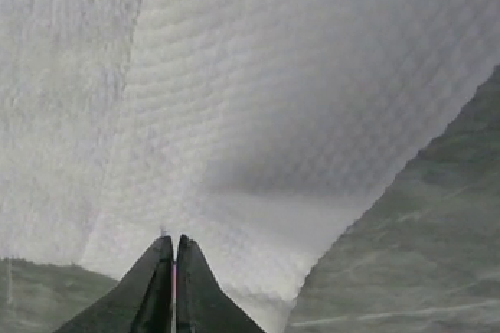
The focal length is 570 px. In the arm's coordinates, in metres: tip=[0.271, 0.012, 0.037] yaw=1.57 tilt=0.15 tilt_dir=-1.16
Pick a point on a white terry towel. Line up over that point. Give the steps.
White terry towel: pixel (2, 46)
Spot straight below the gripper: (188, 172)
Error right in the image ≈ -0.044 m
Error up in the image ≈ 0.043 m
Image right, in the arm's axes = (cos(yaw), sin(yaw)) = (cos(1.57), sin(1.57)) = (0.001, 1.000)
Image up, in the arm's axes = (-sin(yaw), cos(yaw)) = (-1.000, 0.001)
Move = error right × image right + error up × image up = -0.044 × (0.001, 1.000) + 0.043 × (-1.000, 0.001) = (-0.043, -0.044) m
Goal = tip + move = (0.271, 0.012) + (-0.043, -0.044) = (0.228, -0.032) m
Length of the move = √((-0.043)² + (-0.044)²) = 0.062 m
Lined up before the move (within 0.02 m)? 0.062 ≥ 0.02, so no
